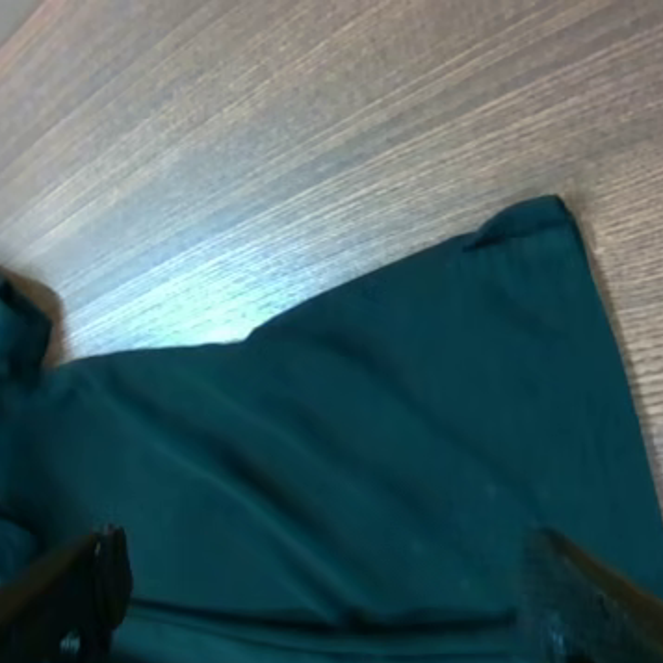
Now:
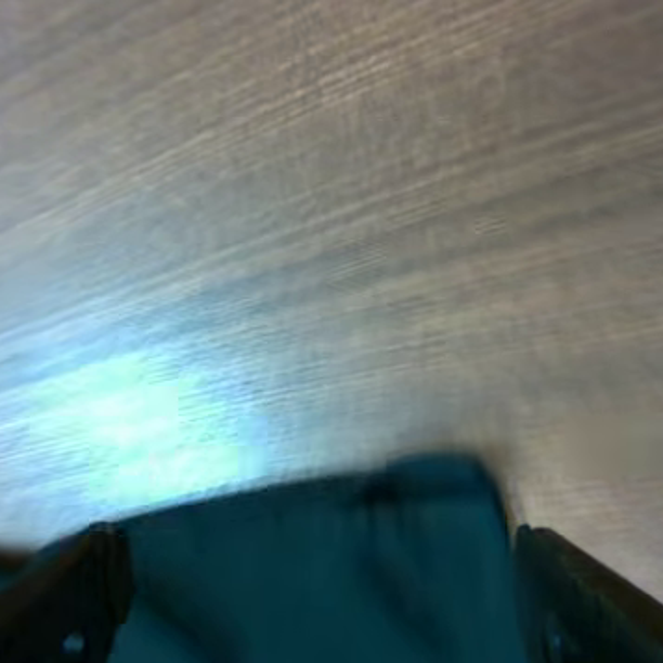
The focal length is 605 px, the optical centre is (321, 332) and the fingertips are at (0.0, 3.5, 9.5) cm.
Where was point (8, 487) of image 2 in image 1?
[221, 301]
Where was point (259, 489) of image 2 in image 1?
[405, 257]
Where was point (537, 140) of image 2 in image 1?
out of view
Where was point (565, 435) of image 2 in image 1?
[622, 178]
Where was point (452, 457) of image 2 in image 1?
[543, 201]
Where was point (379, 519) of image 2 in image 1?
[493, 253]
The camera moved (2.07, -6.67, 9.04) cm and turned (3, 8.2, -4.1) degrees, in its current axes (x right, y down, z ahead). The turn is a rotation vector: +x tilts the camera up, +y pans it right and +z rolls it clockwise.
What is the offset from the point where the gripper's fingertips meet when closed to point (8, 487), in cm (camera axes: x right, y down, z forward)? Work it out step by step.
Match in image 1: (221, 301)
Lens distortion: small
Corrected for the turn = (221, 301) rotated by (-3, -8.2, 4.1) degrees = (131, 322)
Parallax in y = 322 - 487 = -165 px
Pixels from centre = 322 - 332 = -10 px
Depth = (focal length * move down - pixels from centre * move ahead) / parallax = (605 * (-6.67) - (-10) * 9.04) / (-165) = (-4035.35 - (-90.4)) / (-165) = -3944.95 / (-165) = 23.9 cm
Right of the camera ≈ -12.5 cm
Down from the camera ≈ 6.2 cm
From the fingertips = (right, down, depth) - fingertips = (-12.5, 6.2, 23.9) - (0.0, 3.5, 9.5) = (-12.5, 2.7, 14.4) cm
Would the fingertips close on that exact spot? no
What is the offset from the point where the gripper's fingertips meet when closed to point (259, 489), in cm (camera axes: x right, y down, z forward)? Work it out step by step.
Match in image 1: (405, 257)
Lens distortion: small
Corrected for the turn = (405, 257) rotated by (-3, -8.2, 4.1) degrees = (322, 293)
Parallax in y = 293 - 489 = -196 px
Pixels from centre = 293 - 332 = -39 px
Depth = (focal length * move down - pixels from centre * move ahead) / parallax = (605 * (-6.67) - (-39) * 9.04) / (-196) = (-4035.35 - (-352.56)) / (-196) = -3682.79 / (-196) = 18.8 cm
Right of the camera = (x - centre x) * depth / focal length = (259 - 321) * 18.8 / 605 = -1.9 cm
Down from the camera = (y - centre y) * depth / focal length = (489 - 332) * 18.8 / 605 = 4.9 cm
From the fingertips = (right, down, depth) - fingertips = (-1.9, 4.9, 18.8) - (0.0, 3.5, 9.5) = (-1.9, 1.4, 9.3) cm
Would the fingertips close on that exact spot? no
